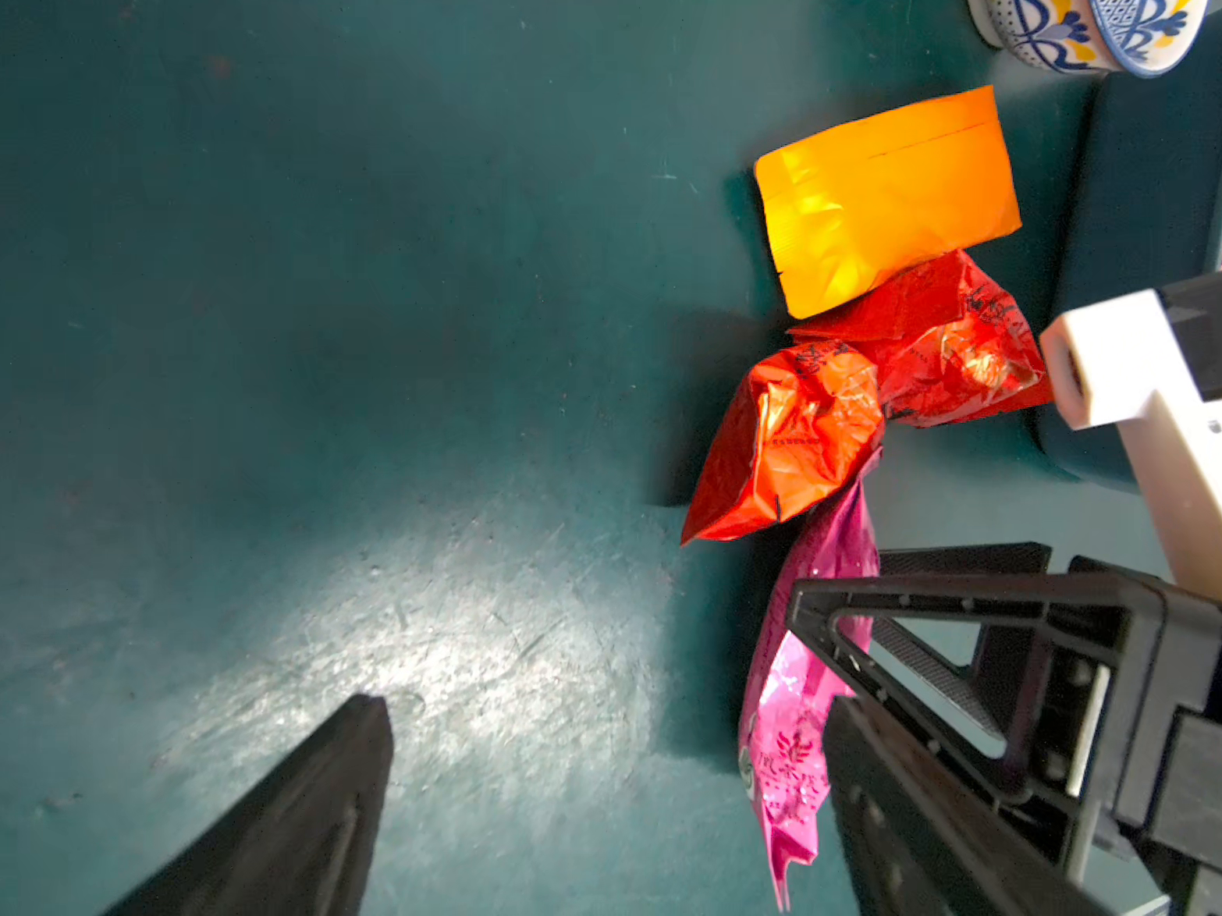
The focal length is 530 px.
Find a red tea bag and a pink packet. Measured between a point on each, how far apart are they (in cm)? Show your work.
Red tea bag: pixel (942, 332), depth ≈ 17.2 cm
Pink packet: pixel (791, 683), depth ≈ 17.0 cm
Difference across the image ≈ 11.8 cm
Depth difference = 17.2 − 17.0 = 0.2 cm
Total distance = √(difference across the image² + depth difference²) = √(11.8² + 0.2²) = 11.8 cm
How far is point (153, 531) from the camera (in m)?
0.12
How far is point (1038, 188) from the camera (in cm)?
26.9
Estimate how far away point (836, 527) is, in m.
0.17
